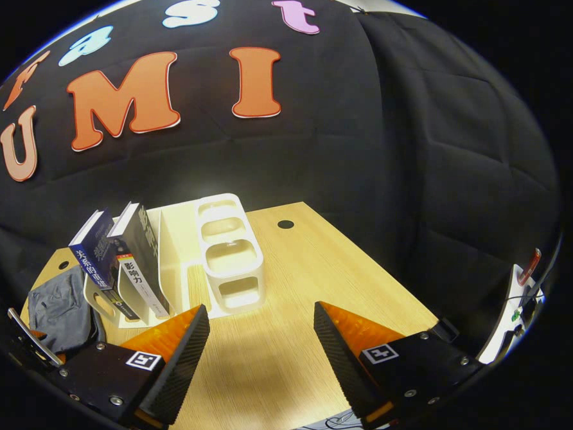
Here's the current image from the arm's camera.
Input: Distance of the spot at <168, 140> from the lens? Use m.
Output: 0.469
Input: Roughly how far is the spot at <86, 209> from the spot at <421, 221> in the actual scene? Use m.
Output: 1.278
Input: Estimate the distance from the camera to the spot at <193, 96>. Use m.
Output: 0.425
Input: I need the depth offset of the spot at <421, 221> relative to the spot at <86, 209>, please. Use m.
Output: 0.284
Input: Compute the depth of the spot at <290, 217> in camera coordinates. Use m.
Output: 0.695
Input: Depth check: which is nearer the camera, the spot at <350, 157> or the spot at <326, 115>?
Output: spot at <326, 115>
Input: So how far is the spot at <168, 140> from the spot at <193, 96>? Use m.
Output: 0.161
